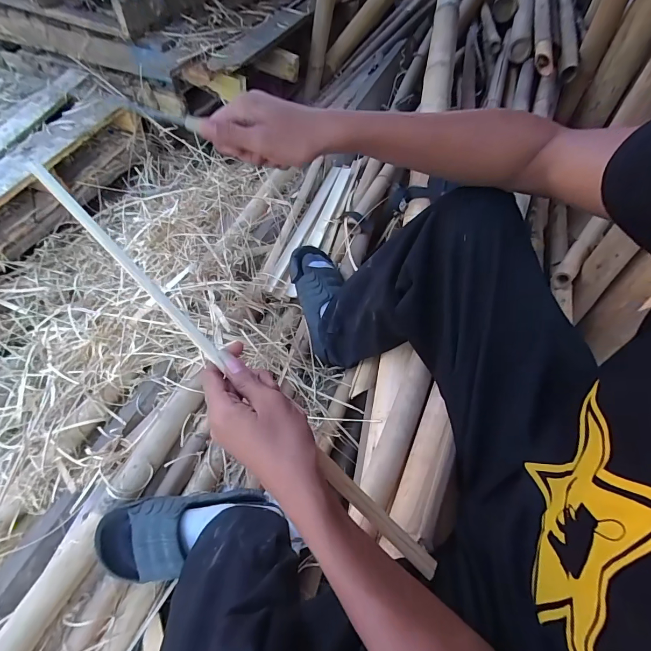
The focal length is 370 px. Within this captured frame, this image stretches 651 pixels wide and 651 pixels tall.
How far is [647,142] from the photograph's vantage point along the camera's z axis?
0.248 m

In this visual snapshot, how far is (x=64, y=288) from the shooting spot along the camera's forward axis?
2.991 feet

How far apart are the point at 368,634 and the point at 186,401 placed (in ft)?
1.690

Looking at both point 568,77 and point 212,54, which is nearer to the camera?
point 212,54

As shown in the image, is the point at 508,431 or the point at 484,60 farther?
the point at 484,60

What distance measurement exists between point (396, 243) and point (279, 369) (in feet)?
1.125

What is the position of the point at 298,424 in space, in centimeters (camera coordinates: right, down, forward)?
(-2.1, 7.6, 28.1)

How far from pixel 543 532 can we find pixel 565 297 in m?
0.596

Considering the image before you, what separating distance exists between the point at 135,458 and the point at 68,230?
769mm

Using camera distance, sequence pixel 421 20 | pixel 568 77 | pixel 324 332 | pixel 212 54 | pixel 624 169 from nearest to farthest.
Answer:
pixel 624 169 < pixel 324 332 < pixel 212 54 < pixel 568 77 < pixel 421 20

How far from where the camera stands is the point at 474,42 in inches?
51.94

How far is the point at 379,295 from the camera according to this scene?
0.518 meters

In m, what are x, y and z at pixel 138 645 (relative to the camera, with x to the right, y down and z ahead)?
(-0.273, 0.468, 0.533)

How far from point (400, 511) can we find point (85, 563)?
468 millimetres

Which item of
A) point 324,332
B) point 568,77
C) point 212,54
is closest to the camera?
point 324,332

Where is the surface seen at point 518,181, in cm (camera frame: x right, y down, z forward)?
(19.6, -14.7, 37.2)

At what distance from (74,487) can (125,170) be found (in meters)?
0.949

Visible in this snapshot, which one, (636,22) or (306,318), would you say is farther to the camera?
(636,22)

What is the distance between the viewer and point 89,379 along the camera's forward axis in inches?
27.54

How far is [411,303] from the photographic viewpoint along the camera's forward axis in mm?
458

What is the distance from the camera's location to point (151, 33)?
1035 mm

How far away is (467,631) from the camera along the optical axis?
269 mm

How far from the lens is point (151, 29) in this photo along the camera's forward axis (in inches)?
40.95
